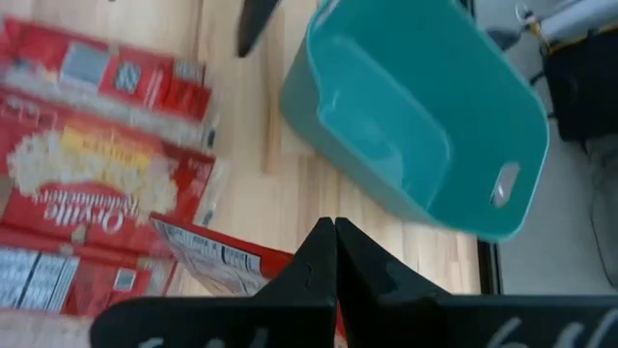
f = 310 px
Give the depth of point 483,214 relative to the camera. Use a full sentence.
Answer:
From the lens, point 483,214 is about 34.1cm away.
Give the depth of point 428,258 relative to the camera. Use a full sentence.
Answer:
From the lens, point 428,258 is about 40.6cm away.
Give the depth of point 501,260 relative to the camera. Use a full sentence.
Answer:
From the lens, point 501,260 is about 44.1cm away.
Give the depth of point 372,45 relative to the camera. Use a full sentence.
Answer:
From the lens, point 372,45 is about 39.3cm away.
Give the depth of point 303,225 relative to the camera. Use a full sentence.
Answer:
From the lens, point 303,225 is about 34.2cm away.
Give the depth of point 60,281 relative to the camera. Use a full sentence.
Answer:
From the lens, point 60,281 is about 22.8cm away.
